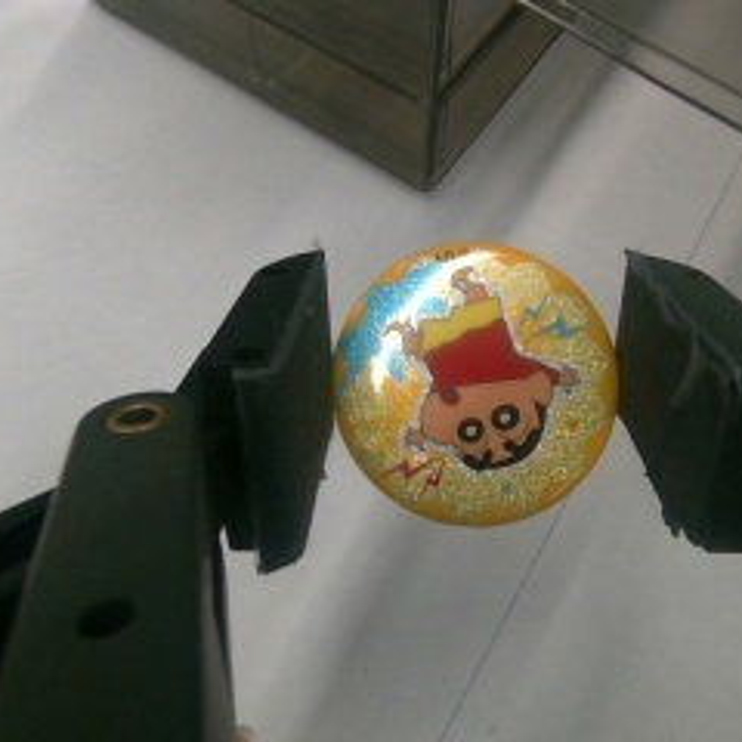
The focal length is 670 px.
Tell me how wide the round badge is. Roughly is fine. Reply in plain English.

39 millimetres wide.

